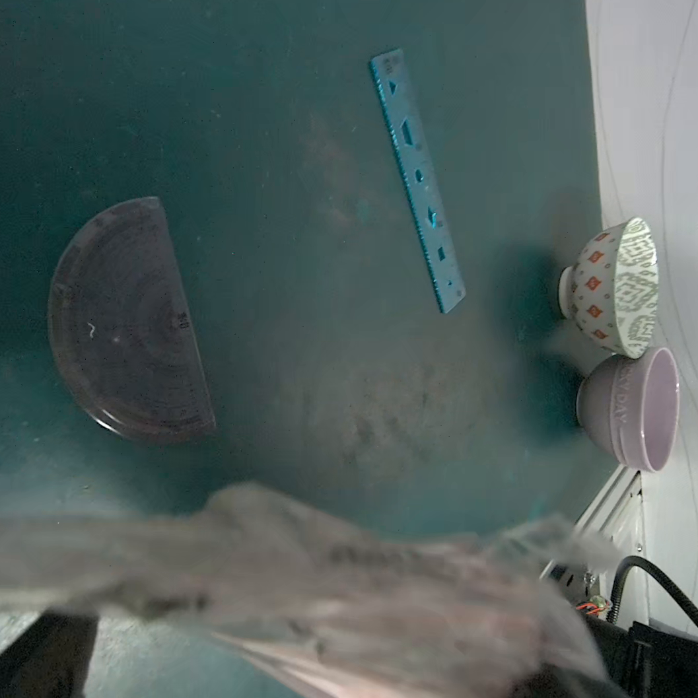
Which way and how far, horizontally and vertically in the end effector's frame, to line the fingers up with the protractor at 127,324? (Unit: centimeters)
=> left 6.6 centimeters, up 2.1 centimeters
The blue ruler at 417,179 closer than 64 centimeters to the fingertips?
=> yes
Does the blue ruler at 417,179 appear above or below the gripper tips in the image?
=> above
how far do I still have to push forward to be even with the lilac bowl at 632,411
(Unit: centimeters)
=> about 27.7 centimeters
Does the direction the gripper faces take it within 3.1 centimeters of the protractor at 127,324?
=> no
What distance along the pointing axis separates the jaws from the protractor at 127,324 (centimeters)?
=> about 10.6 centimeters
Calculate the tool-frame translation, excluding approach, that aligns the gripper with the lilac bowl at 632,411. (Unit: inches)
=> right 12.2 inches, down 4.9 inches
